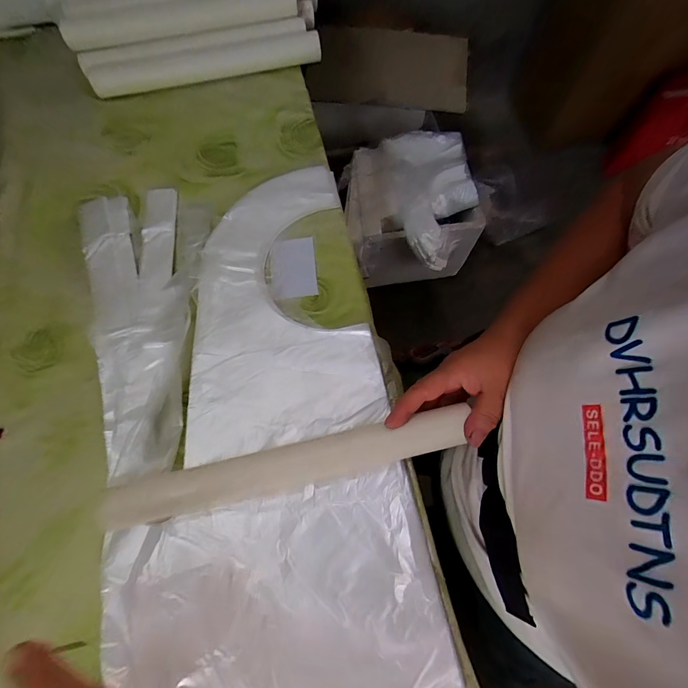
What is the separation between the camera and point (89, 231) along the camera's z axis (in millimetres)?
479

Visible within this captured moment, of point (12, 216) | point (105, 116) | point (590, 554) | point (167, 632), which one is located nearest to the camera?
point (590, 554)

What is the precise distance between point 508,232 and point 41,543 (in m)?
1.406

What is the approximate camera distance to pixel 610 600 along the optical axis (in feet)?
0.627

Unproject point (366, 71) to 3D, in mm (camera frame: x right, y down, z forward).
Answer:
(71, -856, 1107)

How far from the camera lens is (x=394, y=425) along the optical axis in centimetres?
33.6

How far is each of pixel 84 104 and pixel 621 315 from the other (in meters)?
0.774

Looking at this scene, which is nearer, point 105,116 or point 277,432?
point 277,432

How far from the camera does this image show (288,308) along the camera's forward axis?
44.8 centimetres

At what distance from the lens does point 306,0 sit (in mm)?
578

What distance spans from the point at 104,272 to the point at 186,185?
6.58 inches

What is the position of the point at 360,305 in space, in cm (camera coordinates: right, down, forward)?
(2.0, -4.9, 44.8)

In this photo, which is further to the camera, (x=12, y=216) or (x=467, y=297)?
(x=467, y=297)

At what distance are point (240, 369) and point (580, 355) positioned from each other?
32.4cm

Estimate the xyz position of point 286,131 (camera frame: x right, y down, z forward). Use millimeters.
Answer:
(-91, -334, 554)

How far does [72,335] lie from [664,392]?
1.878 feet

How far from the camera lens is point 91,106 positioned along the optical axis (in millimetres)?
560

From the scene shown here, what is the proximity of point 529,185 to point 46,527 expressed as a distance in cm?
160.2

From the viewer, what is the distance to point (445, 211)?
97.4cm

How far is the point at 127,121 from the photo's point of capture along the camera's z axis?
1.810ft

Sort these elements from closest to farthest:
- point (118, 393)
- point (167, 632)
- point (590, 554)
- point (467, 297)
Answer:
1. point (590, 554)
2. point (167, 632)
3. point (118, 393)
4. point (467, 297)

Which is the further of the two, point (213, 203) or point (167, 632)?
point (213, 203)

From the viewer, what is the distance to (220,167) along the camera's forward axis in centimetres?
52.7
